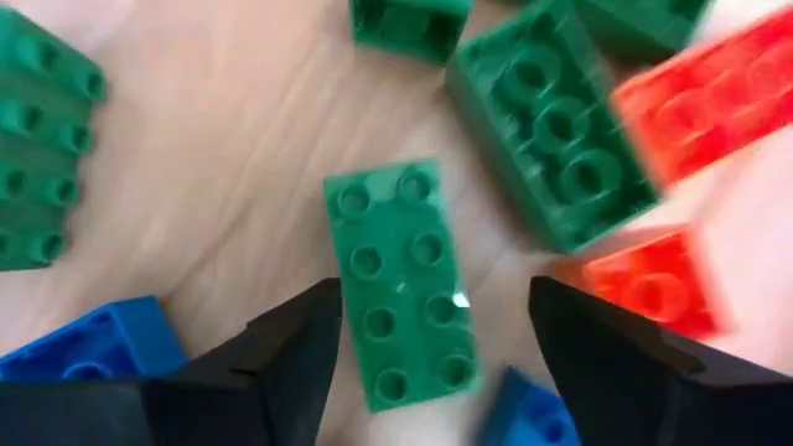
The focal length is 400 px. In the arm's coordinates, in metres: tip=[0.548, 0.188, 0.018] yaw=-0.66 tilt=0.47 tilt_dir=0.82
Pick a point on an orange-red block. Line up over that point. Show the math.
Orange-red block: at (700, 105)
Going straight down, the gripper lands at: (439, 293)
Gap right in the image ~ 0.074 m
Gap up in the image ~ 0.053 m
Image right, in the arm's axes = (cos(yaw), sin(yaw)) = (cos(-0.66), sin(-0.66)) = (0.790, -0.613)
Image up, in the arm's axes = (-sin(yaw), cos(yaw)) = (0.613, 0.790)
Move = gap right * image right + gap up * image up = 0.074 * (0.790, -0.613) + 0.053 * (0.613, 0.790) = (0.091, -0.003) m
Target = tip + move = (0.548, 0.188) + (0.091, -0.003) = (0.639, 0.185) m
Length of the move = sqrt(0.091**2 + (-0.003)**2) = 0.091 m
Lined up before the move (within 0.02 m)? 0.091 >= 0.02, so no
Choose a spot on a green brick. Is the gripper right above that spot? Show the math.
Green brick: at (53, 87)
Going straight down, the gripper lands at: (439, 293)
Gap right in the image ~ -0.102 m
Gap up in the image ~ 0.054 m
Image right, in the arm's axes = (cos(yaw), sin(yaw)) = (cos(-0.66), sin(-0.66)) = (0.790, -0.613)
Image up, in the arm's axes = (-sin(yaw), cos(yaw)) = (0.613, 0.790)
Move = gap right * image right + gap up * image up = -0.102 * (0.790, -0.613) + 0.054 * (0.613, 0.790) = (-0.047, 0.105) m
Target = tip + move = (0.548, 0.188) + (-0.047, 0.105) = (0.501, 0.293) m
Length of the move = sqrt((-0.047)**2 + 0.105**2) = 0.115 m
Lined up (within 0.02 m)? 0.115 >= 0.02, so no
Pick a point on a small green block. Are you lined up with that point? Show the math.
Small green block: at (639, 29)
Going straight down, the gripper lands at: (439, 293)
Gap right in the image ~ 0.057 m
Gap up in the image ~ 0.075 m
Image right, in the arm's axes = (cos(yaw), sin(yaw)) = (cos(-0.66), sin(-0.66)) = (0.790, -0.613)
Image up, in the arm's axes = (-sin(yaw), cos(yaw)) = (0.613, 0.790)
Move = gap right * image right + gap up * image up = 0.057 * (0.790, -0.613) + 0.075 * (0.613, 0.790) = (0.091, 0.024) m
Target = tip + move = (0.548, 0.188) + (0.091, 0.024) = (0.639, 0.212) m
Length of the move = sqrt(0.091**2 + 0.024**2) = 0.094 m
Lined up (within 0.02 m)? 0.094 >= 0.02, so no
